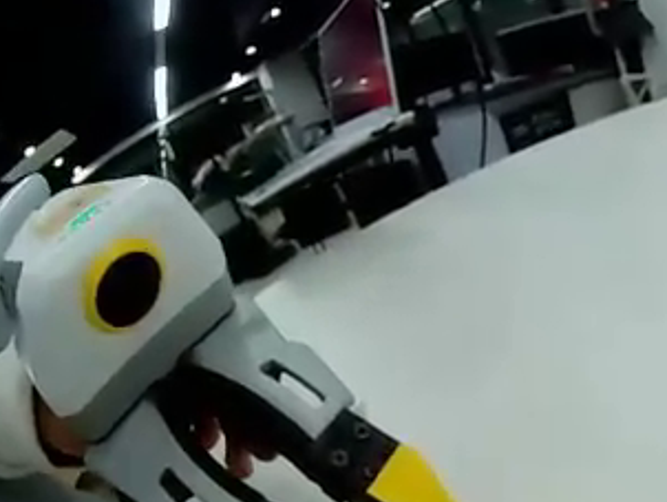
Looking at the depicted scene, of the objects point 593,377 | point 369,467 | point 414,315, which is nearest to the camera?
point 369,467

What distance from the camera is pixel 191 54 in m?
4.185

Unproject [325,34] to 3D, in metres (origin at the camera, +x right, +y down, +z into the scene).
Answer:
(-0.043, -0.428, 0.860)

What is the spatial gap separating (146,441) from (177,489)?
1.9 centimetres

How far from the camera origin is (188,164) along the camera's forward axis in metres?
4.044

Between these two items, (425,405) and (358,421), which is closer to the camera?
(358,421)

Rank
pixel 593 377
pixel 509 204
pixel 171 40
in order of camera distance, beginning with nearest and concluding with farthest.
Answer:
pixel 593 377
pixel 509 204
pixel 171 40

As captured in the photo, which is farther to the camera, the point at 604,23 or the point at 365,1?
the point at 604,23

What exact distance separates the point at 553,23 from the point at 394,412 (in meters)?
3.105

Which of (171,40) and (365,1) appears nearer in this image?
(365,1)

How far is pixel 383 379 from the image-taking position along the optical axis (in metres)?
0.278

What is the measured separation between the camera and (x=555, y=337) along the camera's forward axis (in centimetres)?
23.5

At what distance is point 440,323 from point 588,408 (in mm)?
138

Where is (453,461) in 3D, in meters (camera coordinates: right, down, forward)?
(0.052, 0.093, 0.188)

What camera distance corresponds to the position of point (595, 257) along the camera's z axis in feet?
0.980

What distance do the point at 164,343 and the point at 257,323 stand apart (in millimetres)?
37

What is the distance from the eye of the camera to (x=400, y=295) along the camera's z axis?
0.379m

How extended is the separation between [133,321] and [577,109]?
2350mm

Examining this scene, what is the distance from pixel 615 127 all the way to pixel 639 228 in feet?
1.548

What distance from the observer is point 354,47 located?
740 millimetres

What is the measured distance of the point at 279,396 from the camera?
0.150 metres

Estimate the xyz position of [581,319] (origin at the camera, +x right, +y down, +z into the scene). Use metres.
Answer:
(0.142, 0.036, 0.240)

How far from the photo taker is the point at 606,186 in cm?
42.1
